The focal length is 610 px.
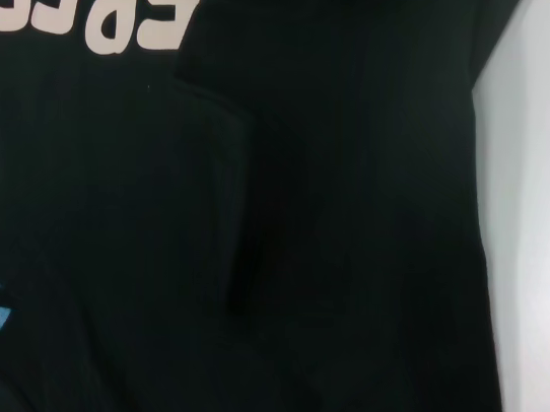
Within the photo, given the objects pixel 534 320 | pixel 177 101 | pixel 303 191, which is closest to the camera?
pixel 534 320

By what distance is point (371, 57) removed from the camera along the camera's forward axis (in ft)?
0.782

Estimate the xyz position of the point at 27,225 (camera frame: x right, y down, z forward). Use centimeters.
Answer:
(-12.1, 1.0, 30.3)

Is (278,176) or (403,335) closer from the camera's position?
(403,335)

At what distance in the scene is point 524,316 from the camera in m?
0.198

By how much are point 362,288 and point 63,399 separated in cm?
14.4

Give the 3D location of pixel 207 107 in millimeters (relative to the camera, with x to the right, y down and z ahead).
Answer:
(-29, -43, 269)

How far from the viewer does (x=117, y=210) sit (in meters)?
0.280

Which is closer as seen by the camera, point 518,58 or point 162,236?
point 518,58

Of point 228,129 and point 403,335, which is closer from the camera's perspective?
point 403,335

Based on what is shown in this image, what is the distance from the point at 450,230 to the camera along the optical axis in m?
0.212

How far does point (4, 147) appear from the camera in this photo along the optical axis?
1.062 feet

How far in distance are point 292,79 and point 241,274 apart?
82 millimetres

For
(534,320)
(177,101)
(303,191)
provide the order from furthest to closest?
(177,101), (303,191), (534,320)

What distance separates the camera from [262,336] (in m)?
0.235

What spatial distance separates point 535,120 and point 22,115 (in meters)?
0.248

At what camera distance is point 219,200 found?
0.255m

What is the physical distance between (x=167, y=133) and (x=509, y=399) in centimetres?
17.4

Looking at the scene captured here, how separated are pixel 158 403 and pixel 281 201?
0.314 feet

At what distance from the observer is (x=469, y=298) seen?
0.207 meters

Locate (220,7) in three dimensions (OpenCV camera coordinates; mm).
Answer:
(-24, -89, 277)

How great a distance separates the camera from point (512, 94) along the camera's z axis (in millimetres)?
213

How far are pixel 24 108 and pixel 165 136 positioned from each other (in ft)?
0.316
